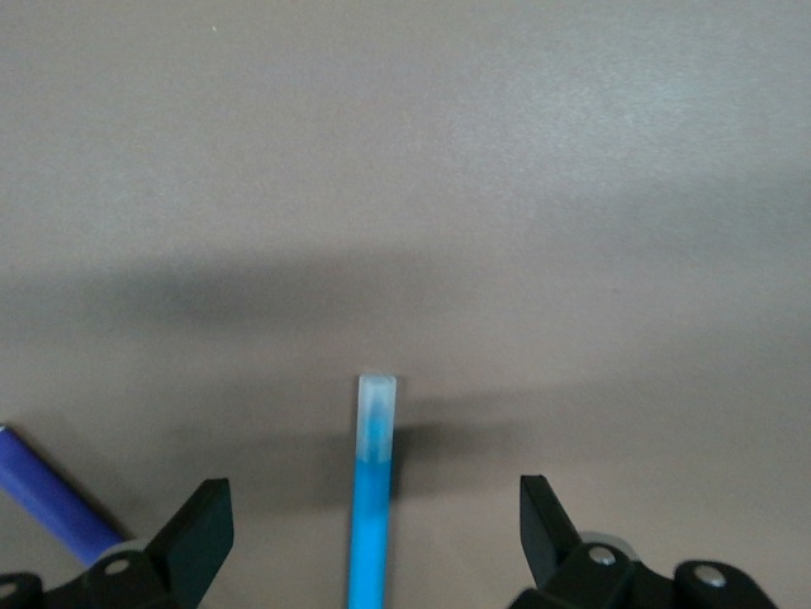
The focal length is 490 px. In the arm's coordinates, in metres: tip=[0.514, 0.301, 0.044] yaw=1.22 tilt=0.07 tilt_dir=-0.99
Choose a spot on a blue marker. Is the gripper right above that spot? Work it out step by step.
Blue marker: at (378, 390)
Spot straight below the gripper: (384, 438)
Offset right in the image ≈ -0.003 m
Offset up in the image ≈ 0.019 m
Image right, in the arm's axes = (cos(yaw), sin(yaw)) = (cos(1.22), sin(1.22)) = (0.344, 0.939)
Image up, in the arm's axes = (-sin(yaw), cos(yaw)) = (-0.939, 0.344)
Move = offset right × image right + offset up × image up = -0.003 × (0.344, 0.939) + 0.019 × (-0.939, 0.344) = (-0.019, 0.004) m
Target = tip + move = (0.514, 0.301) + (-0.019, 0.004) = (0.495, 0.305) m
Distance to move = √((-0.019)² + 0.004²) = 0.019 m
Lined up (within 0.02 m)? 0.019 < 0.02, so yes
